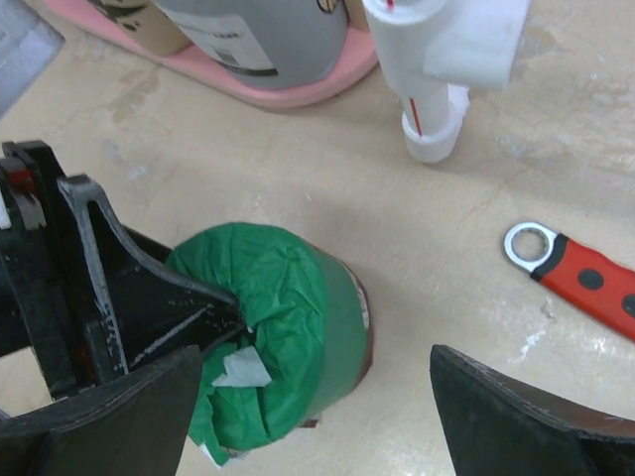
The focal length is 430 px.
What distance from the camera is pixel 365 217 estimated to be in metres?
0.321

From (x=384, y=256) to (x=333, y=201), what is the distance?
5.7 centimetres

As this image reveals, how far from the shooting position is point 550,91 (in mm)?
297

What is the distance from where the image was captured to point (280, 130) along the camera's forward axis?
0.353 m

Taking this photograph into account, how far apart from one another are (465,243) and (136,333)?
216 mm

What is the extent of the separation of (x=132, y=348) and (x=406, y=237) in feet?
0.646

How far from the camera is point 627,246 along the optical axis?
0.269 m

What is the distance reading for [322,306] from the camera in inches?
7.96

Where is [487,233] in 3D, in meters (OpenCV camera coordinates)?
(0.117, -0.003, 0.294)

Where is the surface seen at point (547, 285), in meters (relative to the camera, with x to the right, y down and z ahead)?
(0.146, 0.030, 0.271)

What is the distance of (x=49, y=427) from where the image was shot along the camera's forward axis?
6.8 cm

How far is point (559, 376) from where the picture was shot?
26.8 cm

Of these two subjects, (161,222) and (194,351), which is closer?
(194,351)

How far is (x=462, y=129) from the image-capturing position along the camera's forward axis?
12.23 inches

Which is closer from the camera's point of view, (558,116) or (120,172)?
(558,116)

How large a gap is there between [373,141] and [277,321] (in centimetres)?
18.0

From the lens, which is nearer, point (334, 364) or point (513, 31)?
point (513, 31)
